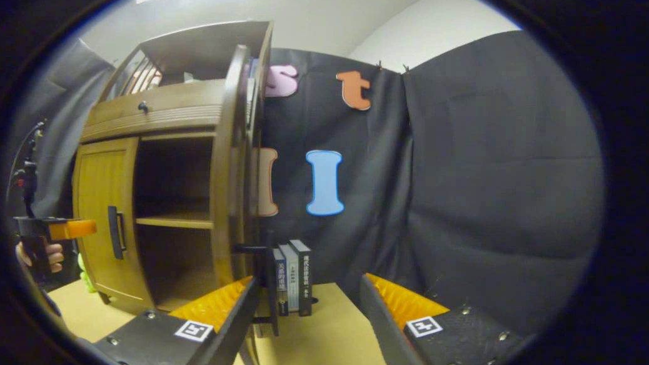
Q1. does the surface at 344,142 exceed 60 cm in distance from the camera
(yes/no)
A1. Yes

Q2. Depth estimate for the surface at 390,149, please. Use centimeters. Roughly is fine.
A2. Looks like 93 cm.

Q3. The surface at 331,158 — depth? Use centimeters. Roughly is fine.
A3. Estimated at 87 cm.

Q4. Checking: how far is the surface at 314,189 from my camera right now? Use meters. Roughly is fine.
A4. Maybe 0.84 m.

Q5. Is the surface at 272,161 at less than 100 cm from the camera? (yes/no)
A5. Yes

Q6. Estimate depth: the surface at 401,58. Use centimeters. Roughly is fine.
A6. It's roughly 121 cm from the lens.

